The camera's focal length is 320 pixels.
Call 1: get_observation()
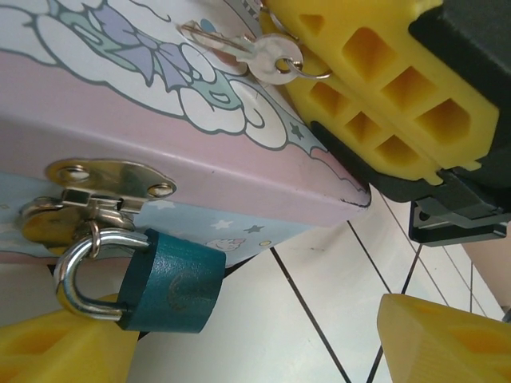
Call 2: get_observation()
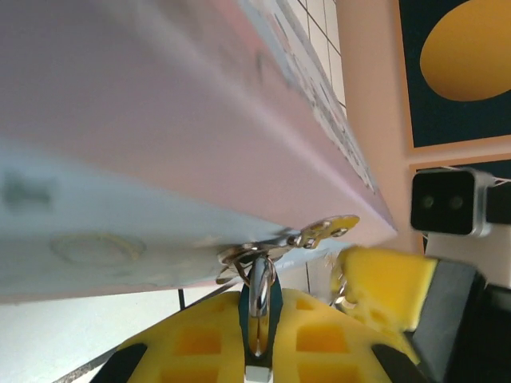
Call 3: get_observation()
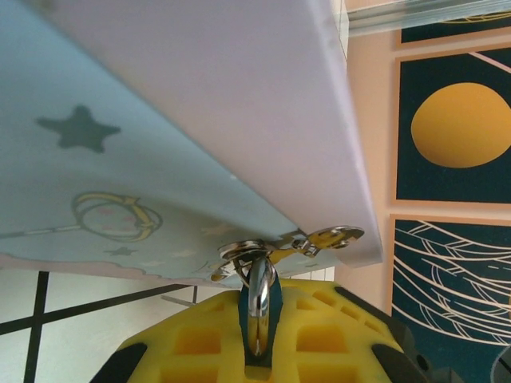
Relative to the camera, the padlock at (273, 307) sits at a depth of 7.8cm.
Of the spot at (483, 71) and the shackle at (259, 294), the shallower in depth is the shackle at (259, 294).
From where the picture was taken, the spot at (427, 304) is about 61.9cm away.
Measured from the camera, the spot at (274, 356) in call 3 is 6.1cm away.
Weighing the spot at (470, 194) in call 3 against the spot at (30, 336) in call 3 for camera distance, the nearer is the spot at (30, 336) in call 3.
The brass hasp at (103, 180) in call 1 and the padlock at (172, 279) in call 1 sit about 3.2cm from each other.
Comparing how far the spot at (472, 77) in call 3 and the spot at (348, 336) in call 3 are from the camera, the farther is the spot at (472, 77) in call 3.
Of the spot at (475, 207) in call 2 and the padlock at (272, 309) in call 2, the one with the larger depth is the spot at (475, 207) in call 2.
